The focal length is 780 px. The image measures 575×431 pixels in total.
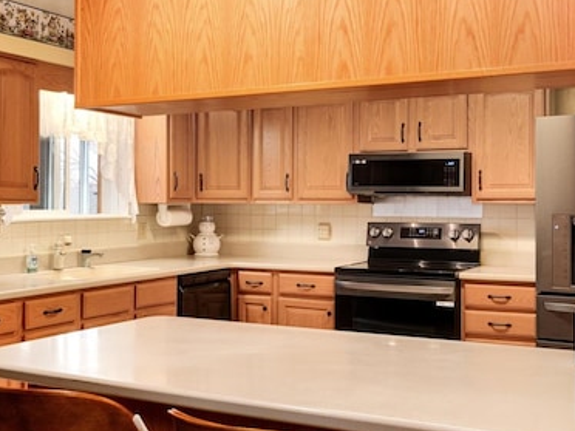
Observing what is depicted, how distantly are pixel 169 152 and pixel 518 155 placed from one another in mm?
2201

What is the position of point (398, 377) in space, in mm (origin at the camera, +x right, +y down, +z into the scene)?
(259, 383, 1864)

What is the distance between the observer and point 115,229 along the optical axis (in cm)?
505

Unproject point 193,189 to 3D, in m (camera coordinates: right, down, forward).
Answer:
(-0.65, -0.18, 5.39)

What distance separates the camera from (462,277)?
14.1ft

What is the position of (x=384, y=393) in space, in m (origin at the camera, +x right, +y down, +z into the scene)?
(0.21, 0.39, 1.71)

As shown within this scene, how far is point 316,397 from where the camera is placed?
1665mm

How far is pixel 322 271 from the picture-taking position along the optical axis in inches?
187

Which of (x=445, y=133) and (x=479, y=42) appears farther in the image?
(x=445, y=133)

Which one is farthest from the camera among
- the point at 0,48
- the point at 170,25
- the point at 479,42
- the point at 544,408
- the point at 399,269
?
the point at 399,269

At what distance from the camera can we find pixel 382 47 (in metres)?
2.00

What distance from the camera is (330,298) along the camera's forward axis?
15.6 ft

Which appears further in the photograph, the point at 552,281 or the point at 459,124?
the point at 459,124

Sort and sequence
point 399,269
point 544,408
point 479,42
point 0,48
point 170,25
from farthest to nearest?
1. point 399,269
2. point 0,48
3. point 170,25
4. point 479,42
5. point 544,408

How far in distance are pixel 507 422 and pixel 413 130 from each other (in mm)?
3416

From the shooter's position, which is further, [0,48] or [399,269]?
[399,269]

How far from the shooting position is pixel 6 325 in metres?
3.45

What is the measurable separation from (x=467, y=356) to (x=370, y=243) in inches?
119

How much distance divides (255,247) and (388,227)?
3.50 feet

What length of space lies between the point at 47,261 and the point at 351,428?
332cm

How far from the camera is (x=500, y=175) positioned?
4.57 metres

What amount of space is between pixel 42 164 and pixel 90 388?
9.93ft

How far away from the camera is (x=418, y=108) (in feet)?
15.7
